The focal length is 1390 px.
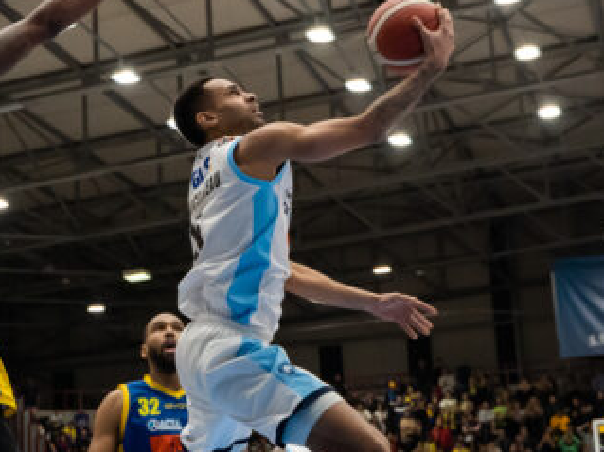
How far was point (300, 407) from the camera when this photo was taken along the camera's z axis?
4.65 metres

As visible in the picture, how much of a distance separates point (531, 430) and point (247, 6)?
649 inches

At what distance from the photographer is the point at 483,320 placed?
130 ft

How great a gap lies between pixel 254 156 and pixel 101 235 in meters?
26.8

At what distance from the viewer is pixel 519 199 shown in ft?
121

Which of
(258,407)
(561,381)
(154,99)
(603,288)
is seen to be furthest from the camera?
(561,381)

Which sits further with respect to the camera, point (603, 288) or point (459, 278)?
point (459, 278)

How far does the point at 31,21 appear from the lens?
13.6 feet

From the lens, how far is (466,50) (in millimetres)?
25598

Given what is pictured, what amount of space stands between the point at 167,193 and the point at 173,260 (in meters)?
5.46

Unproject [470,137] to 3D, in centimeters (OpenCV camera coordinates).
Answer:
(360, -191, 3015)

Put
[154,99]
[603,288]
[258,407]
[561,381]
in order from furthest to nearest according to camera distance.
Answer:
[561,381] > [603,288] > [154,99] > [258,407]

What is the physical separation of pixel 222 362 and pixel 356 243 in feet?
112

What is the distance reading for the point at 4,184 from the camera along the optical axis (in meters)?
28.6

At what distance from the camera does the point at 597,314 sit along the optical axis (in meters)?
31.9

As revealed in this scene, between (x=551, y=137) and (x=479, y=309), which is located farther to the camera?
(x=479, y=309)

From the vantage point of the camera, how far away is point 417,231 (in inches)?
1464

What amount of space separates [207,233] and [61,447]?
3119cm

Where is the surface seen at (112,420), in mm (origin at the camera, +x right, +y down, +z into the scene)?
(-871, 897, 6349)

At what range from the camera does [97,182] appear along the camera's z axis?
3175 centimetres

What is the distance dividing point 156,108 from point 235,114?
2170 centimetres

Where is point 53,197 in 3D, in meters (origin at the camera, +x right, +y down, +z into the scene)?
(-5.58, -0.64, 31.07)

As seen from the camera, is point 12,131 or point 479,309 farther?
point 479,309
